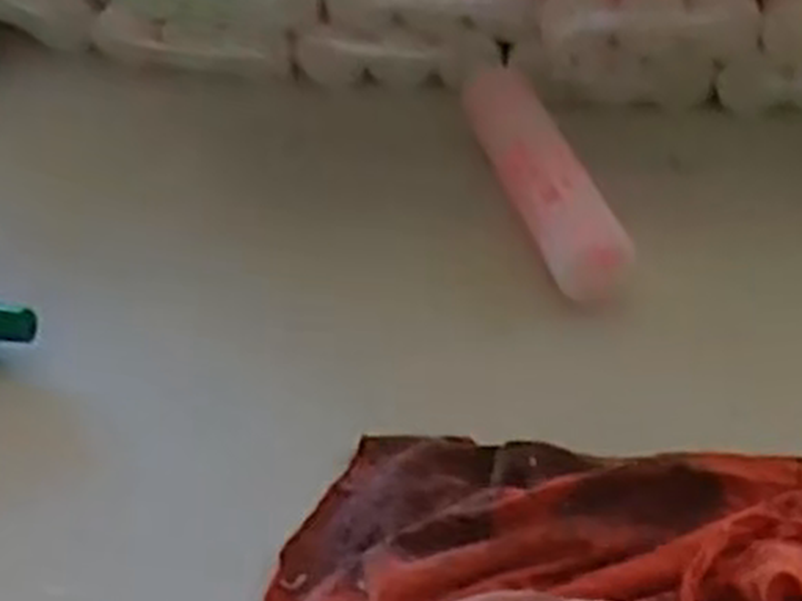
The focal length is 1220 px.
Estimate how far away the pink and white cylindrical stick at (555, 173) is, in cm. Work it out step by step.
Opposite edges: (483, 68), (611, 294)
Actual size ≈ 11.4 cm
Size in the image = √((611 − 483)² + (294 − 68)²) = 260 px
Depth = focal length × actual size ÷ size in the image = 1220 × 11.4 ÷ 260 = 53.5 cm
